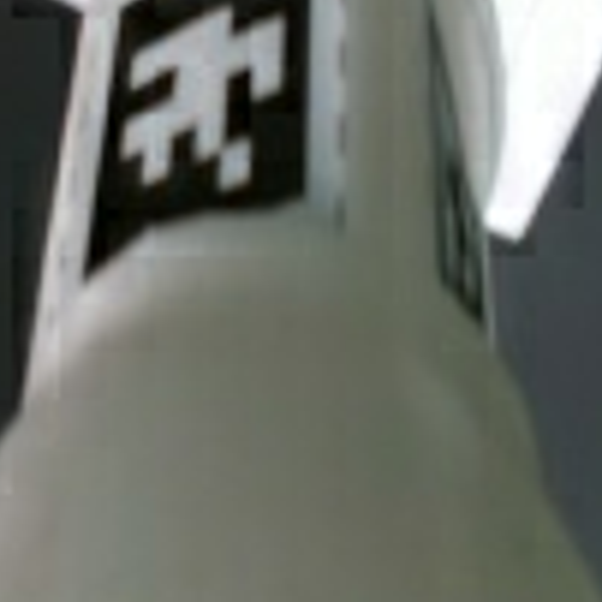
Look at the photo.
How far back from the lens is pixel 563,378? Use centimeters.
28.8
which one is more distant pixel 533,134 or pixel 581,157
pixel 581,157
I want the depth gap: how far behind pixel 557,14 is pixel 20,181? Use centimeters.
4.3
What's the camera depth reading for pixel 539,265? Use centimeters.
27.1
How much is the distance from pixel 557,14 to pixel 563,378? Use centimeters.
9.8
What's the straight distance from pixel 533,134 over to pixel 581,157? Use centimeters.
4.8
